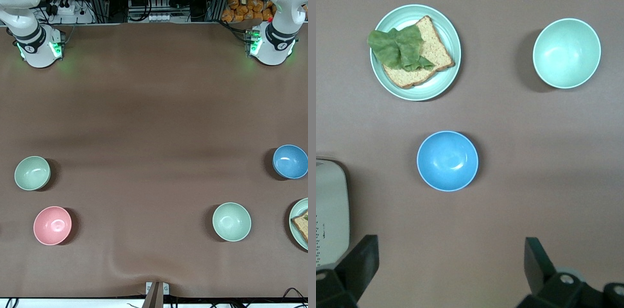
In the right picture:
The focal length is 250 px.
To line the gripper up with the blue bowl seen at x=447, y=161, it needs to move 0.04 metres to the left.
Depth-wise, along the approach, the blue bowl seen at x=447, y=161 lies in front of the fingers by 0.43 metres.
